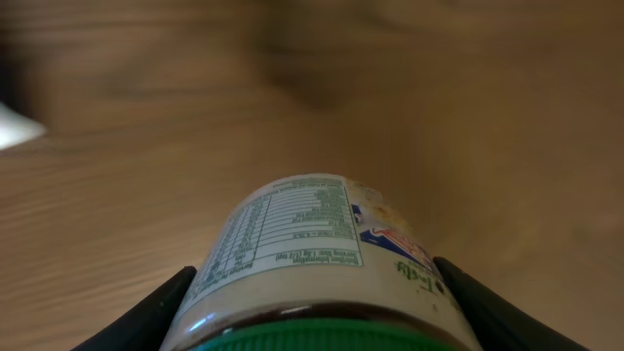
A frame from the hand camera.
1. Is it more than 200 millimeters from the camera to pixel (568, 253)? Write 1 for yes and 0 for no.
1
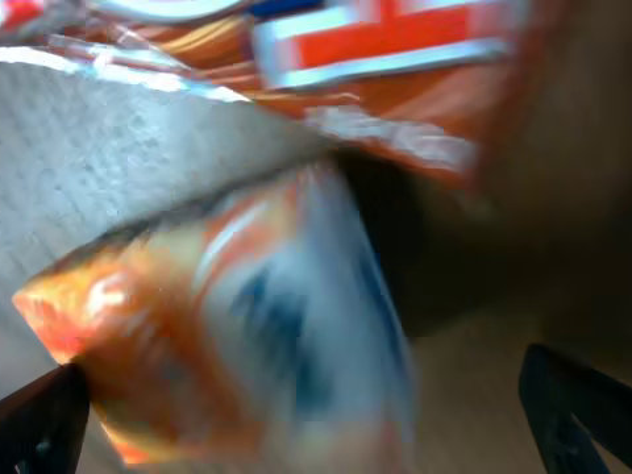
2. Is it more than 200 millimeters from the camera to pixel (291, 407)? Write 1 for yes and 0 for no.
0
